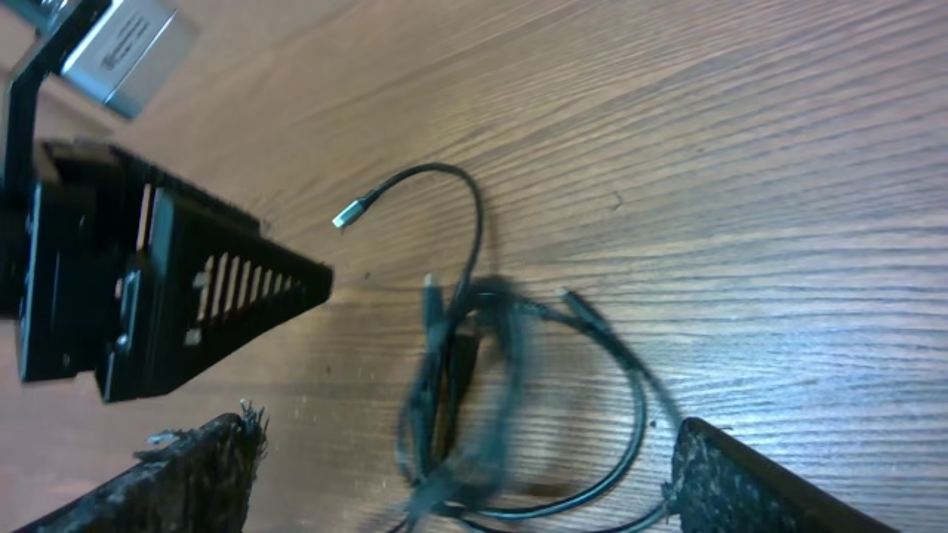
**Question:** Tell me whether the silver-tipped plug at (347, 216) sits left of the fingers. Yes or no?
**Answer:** yes

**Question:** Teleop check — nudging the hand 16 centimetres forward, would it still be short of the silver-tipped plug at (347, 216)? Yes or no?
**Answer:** yes

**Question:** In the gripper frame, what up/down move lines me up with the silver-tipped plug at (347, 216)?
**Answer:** down: 6.2 centimetres

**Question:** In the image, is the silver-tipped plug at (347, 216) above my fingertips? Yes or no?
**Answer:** yes

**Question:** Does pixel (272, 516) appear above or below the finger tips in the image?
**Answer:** below

